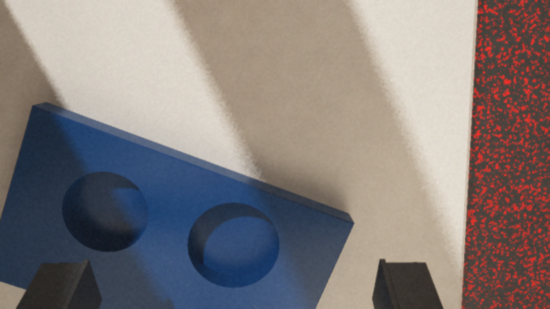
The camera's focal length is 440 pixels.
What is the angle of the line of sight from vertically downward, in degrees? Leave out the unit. 13
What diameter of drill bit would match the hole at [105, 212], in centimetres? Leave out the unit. 3
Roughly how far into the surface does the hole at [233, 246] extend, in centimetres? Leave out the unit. 1
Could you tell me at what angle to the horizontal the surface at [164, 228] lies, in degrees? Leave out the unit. 0
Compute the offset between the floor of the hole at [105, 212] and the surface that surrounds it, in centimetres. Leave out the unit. 1
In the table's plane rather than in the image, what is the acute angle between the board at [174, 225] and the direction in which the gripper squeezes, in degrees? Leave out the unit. 22
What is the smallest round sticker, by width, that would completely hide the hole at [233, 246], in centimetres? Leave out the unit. 3
